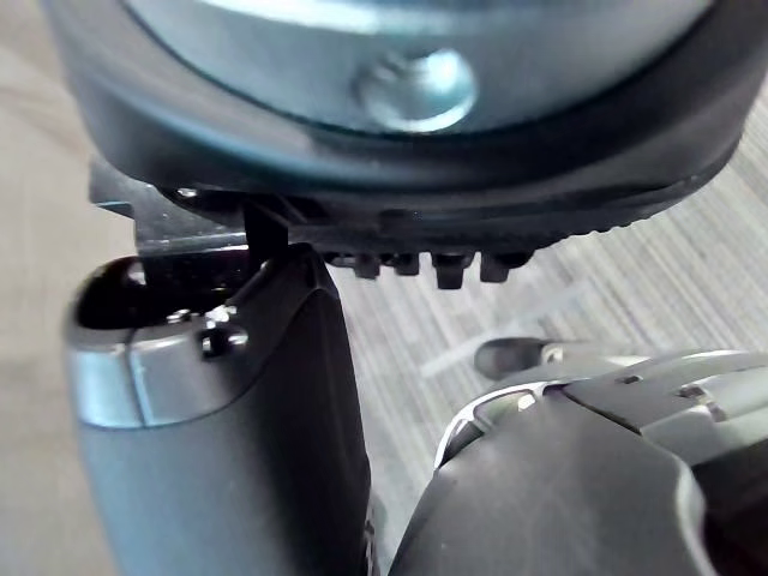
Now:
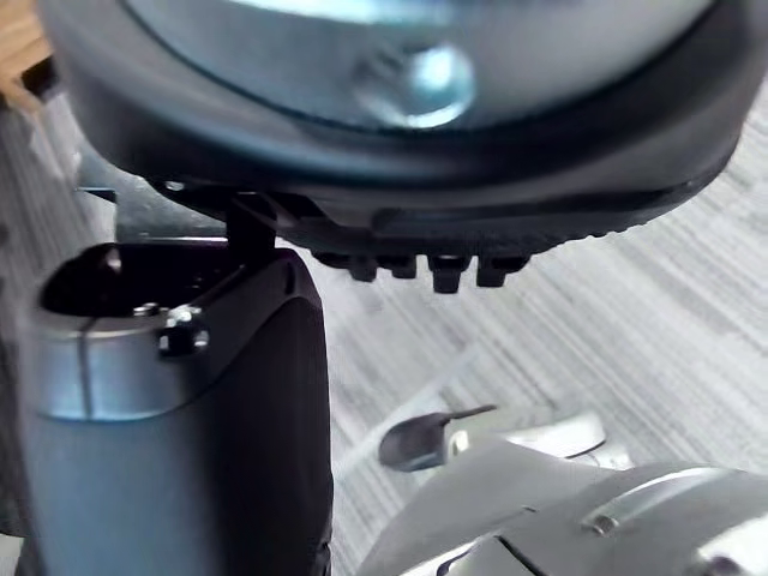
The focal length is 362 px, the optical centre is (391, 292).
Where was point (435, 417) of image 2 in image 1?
[531, 340]
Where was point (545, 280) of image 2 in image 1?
[678, 231]
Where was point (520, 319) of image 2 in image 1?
[640, 265]
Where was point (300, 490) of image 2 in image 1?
on the gripper
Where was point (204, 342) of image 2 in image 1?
moved
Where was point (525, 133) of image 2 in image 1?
on the gripper
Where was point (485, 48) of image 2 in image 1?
moved
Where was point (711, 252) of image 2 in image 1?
out of view
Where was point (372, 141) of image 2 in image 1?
moved
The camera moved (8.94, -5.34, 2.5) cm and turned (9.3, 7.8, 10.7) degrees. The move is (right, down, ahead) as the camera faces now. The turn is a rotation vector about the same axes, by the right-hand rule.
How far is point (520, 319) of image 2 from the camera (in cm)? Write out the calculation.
Match in image 1: (640, 265)
Lens distortion: small
Corrected for the turn = (640, 265) rotated by (-9.3, -7.8, -10.7) degrees = (569, 286)
Disparity in x = 569 − 520 = 49 px
Pixels from centre = 569 − 391 = 178 px
Depth = (focal length × move right − pixels from centre × move ahead) ÷ disparity = (362 × 8.94 − 178 × 2.5) ÷ 49 = (3236.28 − 445) ÷ 49 = 2791.28 ÷ 49 = 57.0 cm
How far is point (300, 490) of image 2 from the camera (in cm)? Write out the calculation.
Match in image 1: it moves with the camera, so can't triangulate
Depth by eye ≈ 6.9 cm
